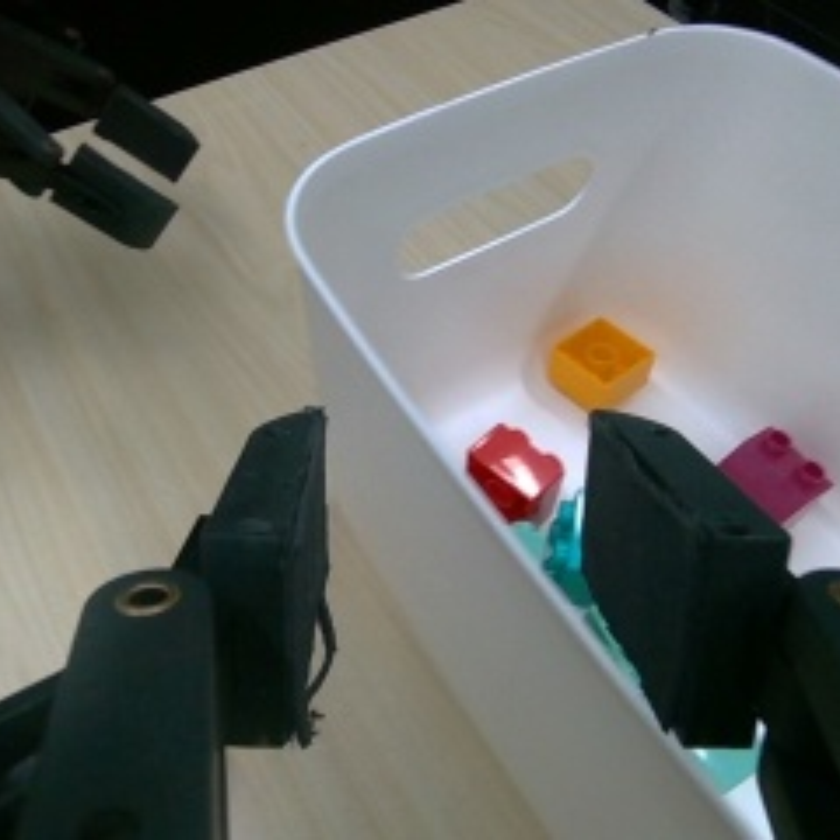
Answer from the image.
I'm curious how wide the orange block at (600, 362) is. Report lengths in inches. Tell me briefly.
Just about 1.5 inches.
